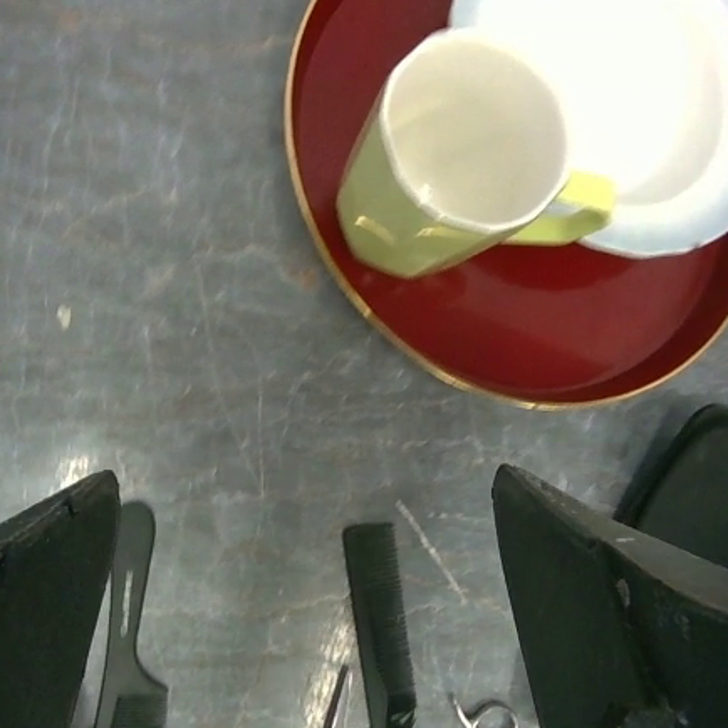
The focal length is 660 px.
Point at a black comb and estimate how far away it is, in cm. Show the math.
Pixel: (368, 544)
Edges: (362, 669), (410, 662)
Apparent size = sqrt((410 - 362)^2 + (669 - 662)^2) = 49 px
Actual size ≈ 2.7 cm
Depth = focal length * actual size / apparent size = 660 * 2.7 / 49 = 36.4 cm
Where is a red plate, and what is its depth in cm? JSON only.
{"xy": [569, 326], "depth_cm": 38.9}
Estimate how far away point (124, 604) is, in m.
0.327
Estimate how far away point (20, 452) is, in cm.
32.4
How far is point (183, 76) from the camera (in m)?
0.354
